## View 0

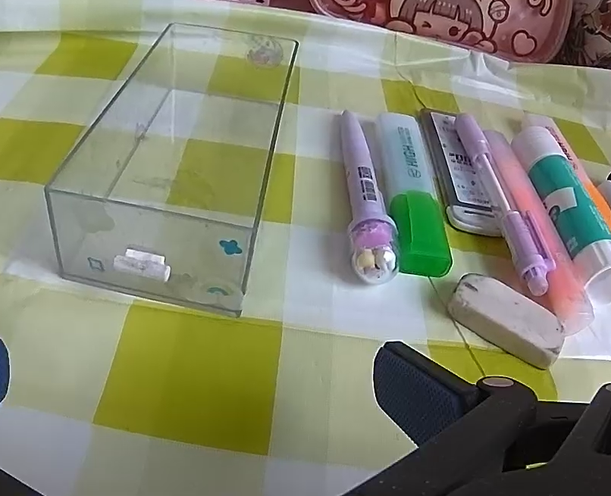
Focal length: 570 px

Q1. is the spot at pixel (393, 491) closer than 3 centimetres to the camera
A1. no

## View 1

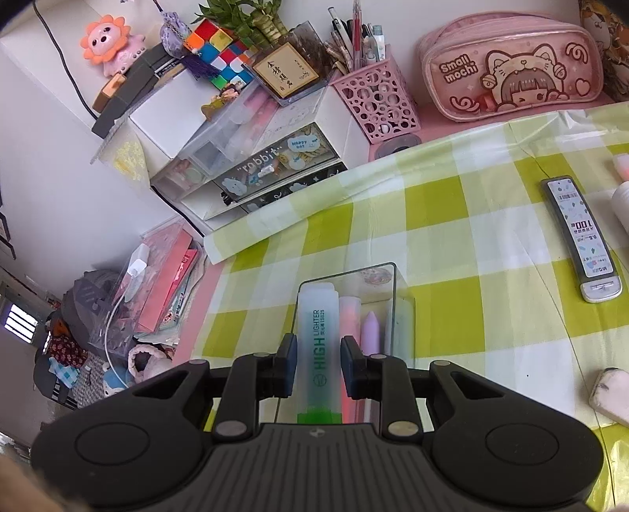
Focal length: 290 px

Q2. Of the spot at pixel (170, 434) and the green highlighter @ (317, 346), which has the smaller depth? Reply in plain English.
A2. The spot at pixel (170, 434) and the green highlighter @ (317, 346) differ in depth, and the closer of them is the spot at pixel (170, 434).

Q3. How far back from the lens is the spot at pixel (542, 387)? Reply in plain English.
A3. The camera is separated from the spot at pixel (542, 387) by 12.0 centimetres.

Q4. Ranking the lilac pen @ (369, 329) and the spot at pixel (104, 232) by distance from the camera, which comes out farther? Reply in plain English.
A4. In this photo, of the lilac pen @ (369, 329) and the spot at pixel (104, 232), the more distant one is the spot at pixel (104, 232).

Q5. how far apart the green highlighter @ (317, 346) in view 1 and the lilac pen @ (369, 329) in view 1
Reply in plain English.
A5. A straight line from the green highlighter @ (317, 346) in view 1 to the lilac pen @ (369, 329) in view 1 would be 7.1 centimetres long.

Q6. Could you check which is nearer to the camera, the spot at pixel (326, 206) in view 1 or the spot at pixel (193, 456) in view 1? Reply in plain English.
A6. Measured from the camera, the closer of the spot at pixel (326, 206) in view 1 and the spot at pixel (193, 456) in view 1 is the spot at pixel (193, 456) in view 1.

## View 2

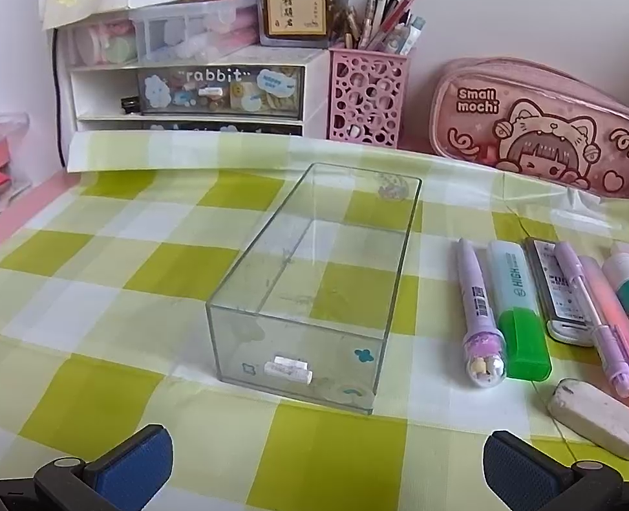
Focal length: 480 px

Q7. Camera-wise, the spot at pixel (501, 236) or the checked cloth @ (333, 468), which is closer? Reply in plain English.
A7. Of the spot at pixel (501, 236) and the checked cloth @ (333, 468), the camera is closer to the checked cloth @ (333, 468).

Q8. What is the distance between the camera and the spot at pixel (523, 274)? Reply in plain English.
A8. The spot at pixel (523, 274) has a depth from the camera of 27.6 centimetres.

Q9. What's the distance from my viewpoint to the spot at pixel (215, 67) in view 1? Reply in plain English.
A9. The spot at pixel (215, 67) in view 1 has a depth from the camera of 27.7 centimetres.

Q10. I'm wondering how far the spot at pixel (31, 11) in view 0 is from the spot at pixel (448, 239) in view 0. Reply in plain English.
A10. The direct distance between the spot at pixel (448, 239) in view 0 and the spot at pixel (31, 11) in view 0 works out to 29.5 centimetres.

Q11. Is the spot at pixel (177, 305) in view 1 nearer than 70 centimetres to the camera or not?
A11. yes

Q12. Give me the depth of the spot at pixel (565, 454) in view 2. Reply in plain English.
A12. In camera coordinates, the spot at pixel (565, 454) in view 2 has a depth of 17.7 centimetres.

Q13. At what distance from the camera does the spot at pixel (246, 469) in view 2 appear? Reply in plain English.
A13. The distance from the camera to the spot at pixel (246, 469) in view 2 is 17.4 centimetres.

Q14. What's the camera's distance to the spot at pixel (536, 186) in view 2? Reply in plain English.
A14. From the lens, the spot at pixel (536, 186) in view 2 is about 38.4 centimetres away.

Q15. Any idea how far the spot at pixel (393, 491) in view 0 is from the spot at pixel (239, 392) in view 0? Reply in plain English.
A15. Taking depth into account, the spot at pixel (393, 491) in view 0 and the spot at pixel (239, 392) in view 0 are 12.2 centimetres apart.

